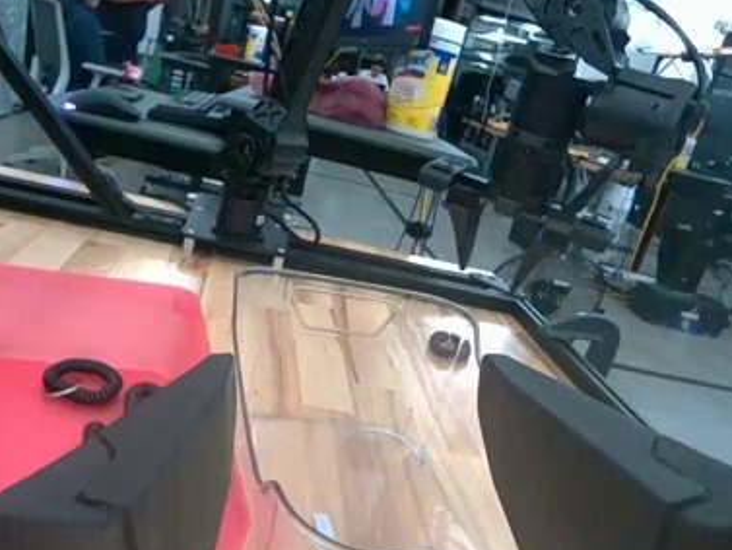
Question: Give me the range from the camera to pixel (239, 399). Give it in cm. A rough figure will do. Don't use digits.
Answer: forty-six centimetres

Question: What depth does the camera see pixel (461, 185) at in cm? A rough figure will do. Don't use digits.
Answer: sixty-one centimetres

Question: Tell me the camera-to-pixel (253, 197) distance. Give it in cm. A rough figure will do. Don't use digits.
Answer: seventy-three centimetres

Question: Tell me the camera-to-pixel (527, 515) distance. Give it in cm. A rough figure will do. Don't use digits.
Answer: nine centimetres

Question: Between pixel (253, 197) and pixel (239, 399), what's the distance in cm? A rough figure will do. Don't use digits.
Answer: thirty-three centimetres

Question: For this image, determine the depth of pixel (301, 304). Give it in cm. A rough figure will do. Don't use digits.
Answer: sixty-seven centimetres

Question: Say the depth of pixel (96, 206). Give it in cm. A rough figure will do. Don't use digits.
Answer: seventy-two centimetres

